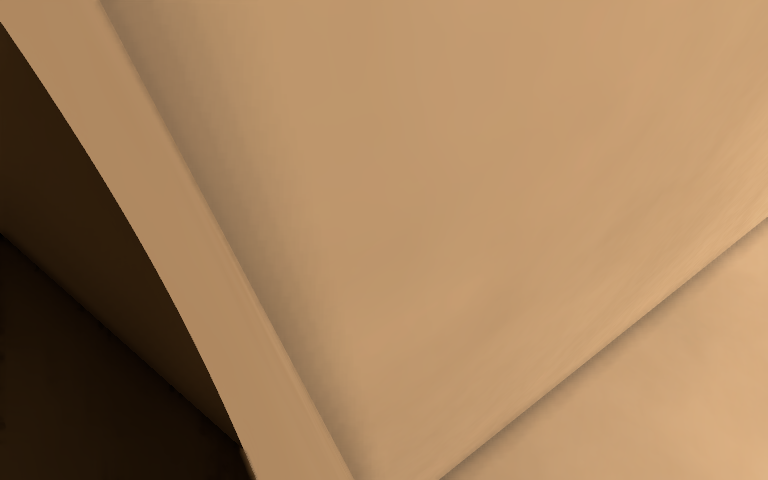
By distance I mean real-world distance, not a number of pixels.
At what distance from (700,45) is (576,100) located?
13.9 centimetres

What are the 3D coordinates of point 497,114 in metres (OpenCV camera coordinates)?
(0.062, -0.068, 0.203)

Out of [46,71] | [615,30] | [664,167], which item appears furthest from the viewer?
[664,167]

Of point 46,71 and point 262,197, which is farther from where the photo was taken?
point 262,197

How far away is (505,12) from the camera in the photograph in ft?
0.54

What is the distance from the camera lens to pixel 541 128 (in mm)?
233

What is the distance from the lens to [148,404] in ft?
0.88

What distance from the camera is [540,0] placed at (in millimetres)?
173

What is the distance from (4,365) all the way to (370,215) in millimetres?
169

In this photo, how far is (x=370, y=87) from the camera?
0.15 metres

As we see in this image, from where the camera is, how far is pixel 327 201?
0.17 meters

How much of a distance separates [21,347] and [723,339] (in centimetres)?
124.8

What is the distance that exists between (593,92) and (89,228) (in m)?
0.32

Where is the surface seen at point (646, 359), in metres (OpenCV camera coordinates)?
(0.622, 0.283, 0.887)

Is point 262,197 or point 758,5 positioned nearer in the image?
point 262,197

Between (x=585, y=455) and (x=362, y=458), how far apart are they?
584 millimetres

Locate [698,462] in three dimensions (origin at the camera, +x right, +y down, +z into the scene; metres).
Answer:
(0.618, 0.437, 0.735)

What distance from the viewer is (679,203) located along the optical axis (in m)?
0.51

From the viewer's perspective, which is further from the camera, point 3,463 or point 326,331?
point 326,331

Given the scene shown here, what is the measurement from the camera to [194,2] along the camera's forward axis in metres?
0.10

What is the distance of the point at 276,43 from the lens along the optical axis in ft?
0.40

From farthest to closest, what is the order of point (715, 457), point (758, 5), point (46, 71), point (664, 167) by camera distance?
point (715, 457) → point (664, 167) → point (758, 5) → point (46, 71)

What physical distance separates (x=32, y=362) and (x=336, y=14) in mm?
203
